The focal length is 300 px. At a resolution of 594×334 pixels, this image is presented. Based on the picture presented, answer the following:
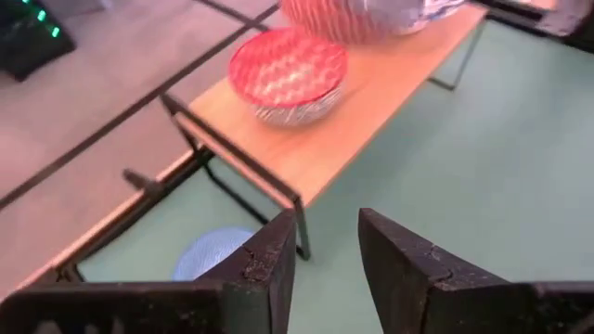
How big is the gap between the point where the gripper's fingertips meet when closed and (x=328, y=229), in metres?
0.324

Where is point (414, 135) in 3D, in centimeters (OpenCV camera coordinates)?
(19.0, -5.7, 49.7)

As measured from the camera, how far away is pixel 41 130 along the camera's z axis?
1.597 metres

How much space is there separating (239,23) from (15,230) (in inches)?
65.56

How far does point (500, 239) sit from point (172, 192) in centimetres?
48.0

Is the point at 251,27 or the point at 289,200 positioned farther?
the point at 251,27

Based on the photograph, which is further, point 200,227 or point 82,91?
point 82,91

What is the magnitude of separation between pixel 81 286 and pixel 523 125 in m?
0.608

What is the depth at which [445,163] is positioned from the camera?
465mm

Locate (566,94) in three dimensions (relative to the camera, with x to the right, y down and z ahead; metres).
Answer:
(0.465, -0.133, 0.517)

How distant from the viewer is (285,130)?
328mm

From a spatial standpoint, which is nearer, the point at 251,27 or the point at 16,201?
the point at 16,201

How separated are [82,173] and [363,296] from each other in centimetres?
153.9

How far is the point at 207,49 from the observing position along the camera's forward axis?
6.203 ft

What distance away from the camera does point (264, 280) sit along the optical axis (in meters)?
0.058

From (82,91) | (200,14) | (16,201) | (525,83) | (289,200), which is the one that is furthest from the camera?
(200,14)

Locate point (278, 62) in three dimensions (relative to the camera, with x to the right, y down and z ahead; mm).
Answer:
(-23, -119, 332)

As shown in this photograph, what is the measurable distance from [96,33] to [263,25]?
3.838ft

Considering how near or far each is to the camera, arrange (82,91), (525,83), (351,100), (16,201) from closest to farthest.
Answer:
(351,100)
(525,83)
(16,201)
(82,91)

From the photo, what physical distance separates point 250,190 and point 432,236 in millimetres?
272

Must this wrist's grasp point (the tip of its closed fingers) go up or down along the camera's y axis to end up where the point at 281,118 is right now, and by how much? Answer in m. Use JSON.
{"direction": "up", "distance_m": 0.071}

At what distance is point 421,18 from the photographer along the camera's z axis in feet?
1.148

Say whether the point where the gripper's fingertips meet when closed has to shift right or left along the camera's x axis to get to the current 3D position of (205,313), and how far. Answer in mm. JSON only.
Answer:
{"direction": "left", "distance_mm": 21}

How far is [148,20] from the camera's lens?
6.963ft

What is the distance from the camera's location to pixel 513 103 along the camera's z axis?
515 millimetres

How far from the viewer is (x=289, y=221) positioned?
9.2cm

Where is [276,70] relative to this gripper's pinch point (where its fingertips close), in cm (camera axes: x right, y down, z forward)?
(-3.6, -12.9, 21.9)
